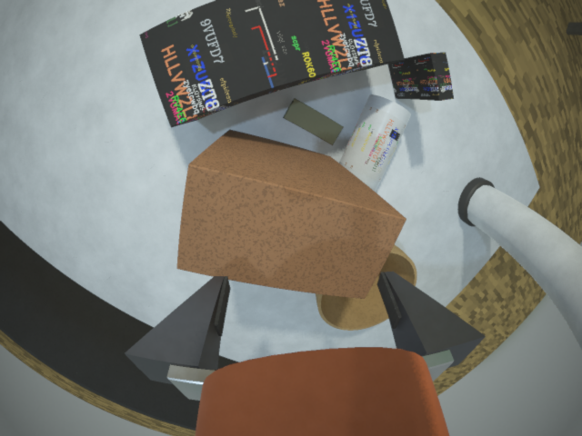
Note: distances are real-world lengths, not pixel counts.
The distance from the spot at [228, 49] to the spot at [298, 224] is 6.1 inches.
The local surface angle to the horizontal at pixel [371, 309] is 81 degrees.
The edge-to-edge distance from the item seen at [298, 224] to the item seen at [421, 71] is 4.8 inches.
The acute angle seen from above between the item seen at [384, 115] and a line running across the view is 68 degrees.
